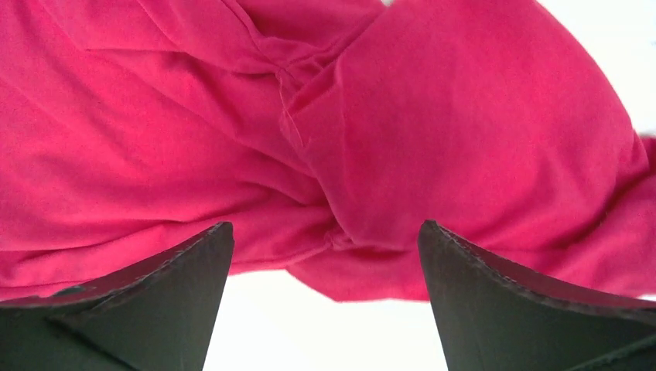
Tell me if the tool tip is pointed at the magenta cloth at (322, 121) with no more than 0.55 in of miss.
No.
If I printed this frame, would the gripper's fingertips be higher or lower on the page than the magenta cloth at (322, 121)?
Lower.
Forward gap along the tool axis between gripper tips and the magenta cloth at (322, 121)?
Approx. 0.03 m.
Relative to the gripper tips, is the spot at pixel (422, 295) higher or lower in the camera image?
Lower.
